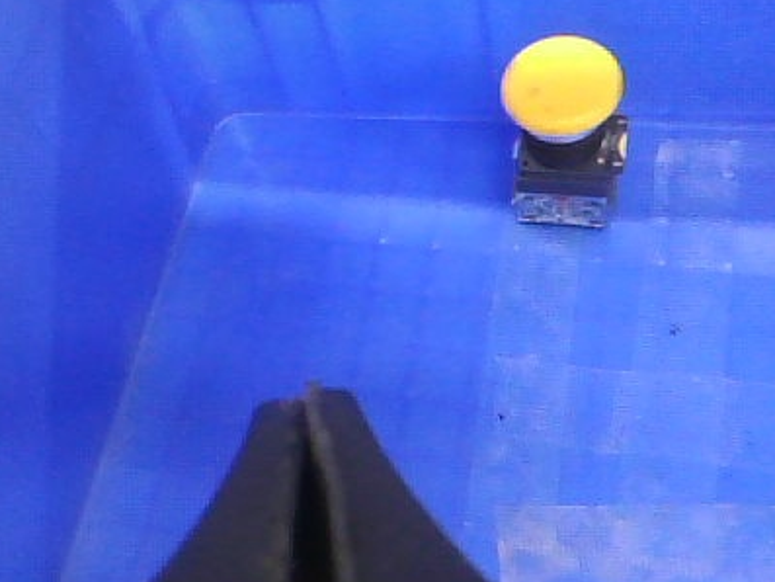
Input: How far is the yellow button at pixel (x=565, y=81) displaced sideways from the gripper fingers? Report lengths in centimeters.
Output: I'd say 9 cm right.
